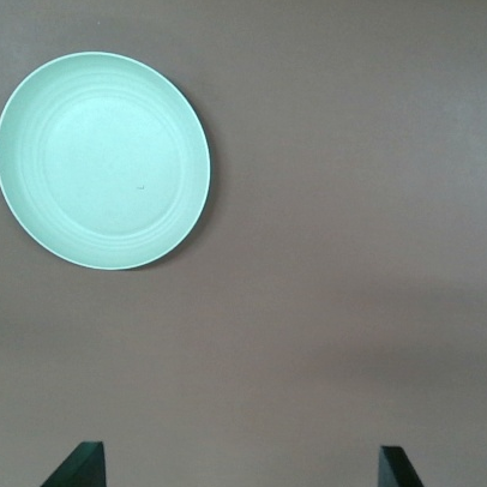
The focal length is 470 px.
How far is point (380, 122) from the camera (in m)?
0.52
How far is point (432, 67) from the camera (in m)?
0.51
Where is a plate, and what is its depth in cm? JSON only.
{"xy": [103, 151], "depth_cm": 51.0}
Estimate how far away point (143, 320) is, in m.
0.56
